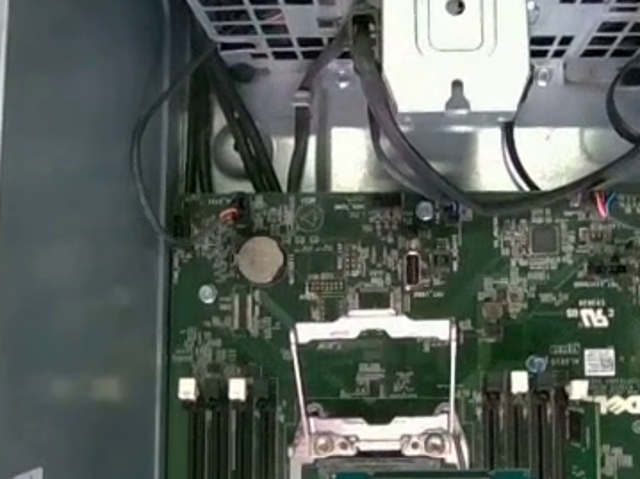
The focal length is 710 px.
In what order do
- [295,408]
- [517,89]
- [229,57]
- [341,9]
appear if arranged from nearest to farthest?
[517,89] < [341,9] < [295,408] < [229,57]

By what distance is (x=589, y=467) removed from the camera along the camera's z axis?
258mm

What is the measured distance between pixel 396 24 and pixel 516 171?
0.108m

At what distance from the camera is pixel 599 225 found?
29.9cm

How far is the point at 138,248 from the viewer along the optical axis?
28.6 cm

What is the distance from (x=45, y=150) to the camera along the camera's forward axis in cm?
21.0

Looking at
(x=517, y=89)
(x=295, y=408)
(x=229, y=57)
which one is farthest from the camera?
(x=229, y=57)

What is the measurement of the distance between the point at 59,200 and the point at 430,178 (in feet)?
0.416

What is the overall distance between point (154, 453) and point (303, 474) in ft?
0.204

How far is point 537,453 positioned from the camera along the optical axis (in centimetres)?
28.2

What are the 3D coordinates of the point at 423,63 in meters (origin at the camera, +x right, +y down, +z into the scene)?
(0.034, -0.058, 0.233)

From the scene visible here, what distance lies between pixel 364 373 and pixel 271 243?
68 mm

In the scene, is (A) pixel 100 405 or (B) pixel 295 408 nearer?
(A) pixel 100 405

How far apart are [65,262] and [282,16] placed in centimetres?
13.1

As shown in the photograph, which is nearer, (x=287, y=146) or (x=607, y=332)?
(x=607, y=332)

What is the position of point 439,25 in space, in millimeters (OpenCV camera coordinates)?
(39, -70, 233)

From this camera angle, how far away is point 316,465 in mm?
294

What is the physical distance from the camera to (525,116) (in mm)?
323

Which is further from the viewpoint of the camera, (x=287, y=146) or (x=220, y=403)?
(x=287, y=146)

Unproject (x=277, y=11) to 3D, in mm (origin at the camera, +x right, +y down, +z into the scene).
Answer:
(-16, -88, 282)

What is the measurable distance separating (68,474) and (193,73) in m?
0.194

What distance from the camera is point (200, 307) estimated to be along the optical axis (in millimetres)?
312

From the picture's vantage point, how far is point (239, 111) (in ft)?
1.075
